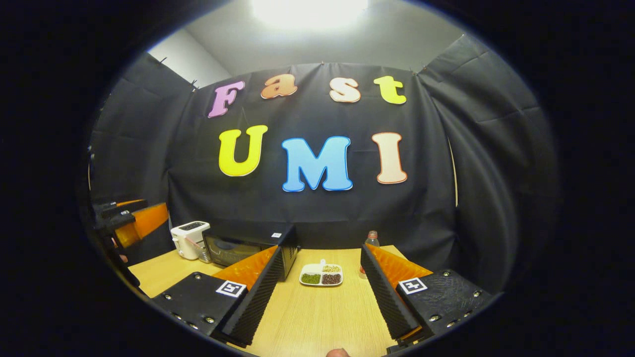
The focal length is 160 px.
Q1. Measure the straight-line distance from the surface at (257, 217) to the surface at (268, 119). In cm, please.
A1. 61.1 centimetres

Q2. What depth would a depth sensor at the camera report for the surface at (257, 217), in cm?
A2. 75.2 centimetres

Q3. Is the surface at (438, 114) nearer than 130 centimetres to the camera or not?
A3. yes

